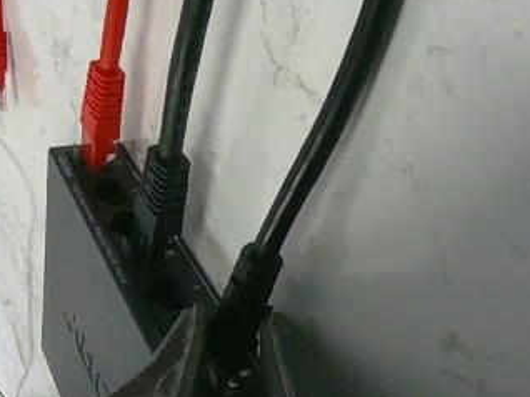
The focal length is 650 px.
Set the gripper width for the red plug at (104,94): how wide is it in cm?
A grasp on the red plug at (104,94) requires a jaw opening of about 1.3 centimeters.
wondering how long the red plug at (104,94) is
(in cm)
Based on the photo, the length of the red plug at (104,94) is estimated at 3.2 centimeters.
